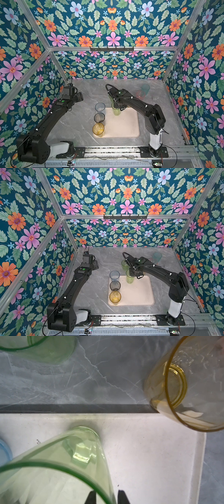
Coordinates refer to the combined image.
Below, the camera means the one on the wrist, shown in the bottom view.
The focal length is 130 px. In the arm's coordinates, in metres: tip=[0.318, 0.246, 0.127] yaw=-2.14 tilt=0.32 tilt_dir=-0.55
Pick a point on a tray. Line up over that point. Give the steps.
Tray: at (153, 461)
Where the gripper would land: (104, 446)
Error right in the picture ≈ 0.079 m
Error up in the picture ≈ -0.025 m
Picture right, in the arm's axes = (cos(yaw), sin(yaw)) = (cos(-2.14), sin(-2.14)) = (-0.539, -0.842)
Picture up, in the arm's axes = (-sin(yaw), cos(yaw)) = (0.842, -0.539)
Move = error right × picture right + error up × picture up = 0.079 × (-0.539, -0.842) + (-0.025) × (0.842, -0.539) = (-0.064, -0.053) m
New position = tip + move = (0.318, 0.246) + (-0.064, -0.053) = (0.254, 0.193) m
Length of the move = √((-0.064)² + (-0.053)²) = 0.083 m
Lined up to begin with (within 0.02 m)? 0.083 ≥ 0.02, so no
